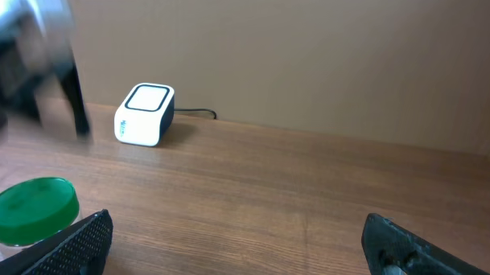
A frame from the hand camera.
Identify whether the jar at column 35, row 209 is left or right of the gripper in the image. left
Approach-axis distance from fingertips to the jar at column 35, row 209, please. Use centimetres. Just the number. 10.2
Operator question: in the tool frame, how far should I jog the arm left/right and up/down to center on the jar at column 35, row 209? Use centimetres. left by 17.6 / down by 8.5
